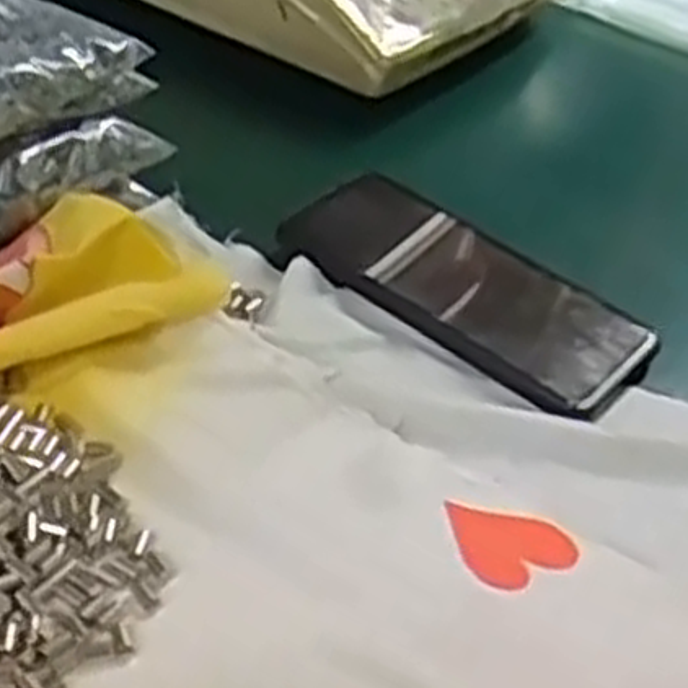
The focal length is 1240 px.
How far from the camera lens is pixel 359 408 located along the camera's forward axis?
0.490m

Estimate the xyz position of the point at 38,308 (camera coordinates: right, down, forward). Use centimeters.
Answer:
(-11.7, -1.3, 46.7)

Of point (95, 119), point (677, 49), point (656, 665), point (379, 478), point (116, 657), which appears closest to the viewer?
point (116, 657)

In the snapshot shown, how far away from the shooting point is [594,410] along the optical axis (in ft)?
1.685

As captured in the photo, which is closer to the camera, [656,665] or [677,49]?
[656,665]

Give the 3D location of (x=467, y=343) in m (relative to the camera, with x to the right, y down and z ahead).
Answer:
(0.051, -0.001, 0.534)

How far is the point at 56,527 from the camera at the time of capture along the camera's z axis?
16.13 inches

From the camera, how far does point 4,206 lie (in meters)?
0.490

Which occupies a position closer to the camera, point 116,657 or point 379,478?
point 116,657

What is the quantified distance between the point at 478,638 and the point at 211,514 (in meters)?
0.099

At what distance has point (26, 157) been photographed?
50.3 cm

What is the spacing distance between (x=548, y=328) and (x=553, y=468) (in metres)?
0.083

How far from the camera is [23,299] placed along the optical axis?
0.461 metres

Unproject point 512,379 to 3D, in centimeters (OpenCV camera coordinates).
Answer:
(6.9, 1.4, 52.5)

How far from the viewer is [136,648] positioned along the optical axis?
1.263 feet

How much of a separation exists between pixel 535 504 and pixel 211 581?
0.429 ft

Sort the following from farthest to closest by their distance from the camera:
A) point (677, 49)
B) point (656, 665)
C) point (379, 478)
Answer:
1. point (677, 49)
2. point (379, 478)
3. point (656, 665)

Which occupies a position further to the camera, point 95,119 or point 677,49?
point 677,49

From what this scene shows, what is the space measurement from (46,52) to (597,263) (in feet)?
1.125

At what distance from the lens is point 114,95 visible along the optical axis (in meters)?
0.542

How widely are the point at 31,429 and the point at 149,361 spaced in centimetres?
5.7

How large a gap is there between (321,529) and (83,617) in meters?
0.094

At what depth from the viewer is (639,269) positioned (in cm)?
69.3
